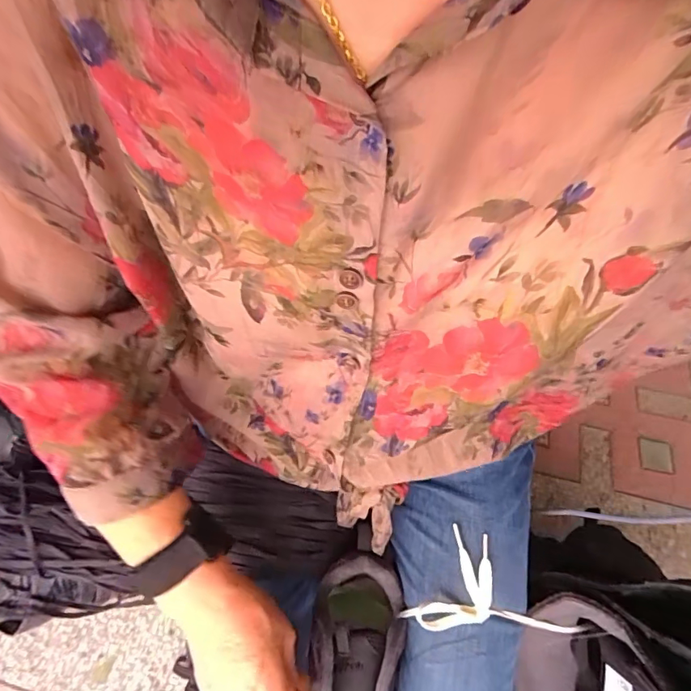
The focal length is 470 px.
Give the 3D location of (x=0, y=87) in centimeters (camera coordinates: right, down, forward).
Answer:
(-14.3, -10.7, 19.5)

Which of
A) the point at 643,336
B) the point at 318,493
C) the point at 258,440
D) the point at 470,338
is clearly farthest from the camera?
the point at 318,493

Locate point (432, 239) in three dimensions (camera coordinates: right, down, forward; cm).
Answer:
(3.9, -4.8, 21.3)

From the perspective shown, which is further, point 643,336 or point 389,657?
point 389,657

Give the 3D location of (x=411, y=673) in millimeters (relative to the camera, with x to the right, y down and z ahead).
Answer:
(54, 268, 386)

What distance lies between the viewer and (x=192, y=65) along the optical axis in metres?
0.17

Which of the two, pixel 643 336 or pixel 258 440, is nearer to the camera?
pixel 643 336

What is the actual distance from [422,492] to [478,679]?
5.84 inches

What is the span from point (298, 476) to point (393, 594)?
0.556 ft

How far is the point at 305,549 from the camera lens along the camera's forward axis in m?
0.42

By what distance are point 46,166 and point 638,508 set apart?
102.1 cm

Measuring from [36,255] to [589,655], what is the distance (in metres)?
0.59

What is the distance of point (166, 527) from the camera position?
11.68 inches

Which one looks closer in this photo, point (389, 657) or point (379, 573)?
point (389, 657)

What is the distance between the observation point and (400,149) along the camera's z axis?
0.602ft

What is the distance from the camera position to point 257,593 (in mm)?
324

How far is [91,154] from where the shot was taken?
0.21 metres

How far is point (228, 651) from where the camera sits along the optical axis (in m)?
0.31

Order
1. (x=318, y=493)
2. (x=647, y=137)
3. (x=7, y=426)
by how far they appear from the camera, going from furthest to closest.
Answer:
(x=7, y=426), (x=318, y=493), (x=647, y=137)

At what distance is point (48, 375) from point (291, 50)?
0.722 ft

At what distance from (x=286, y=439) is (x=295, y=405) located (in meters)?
0.05

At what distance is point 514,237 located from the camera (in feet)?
0.68

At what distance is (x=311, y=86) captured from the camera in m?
0.17
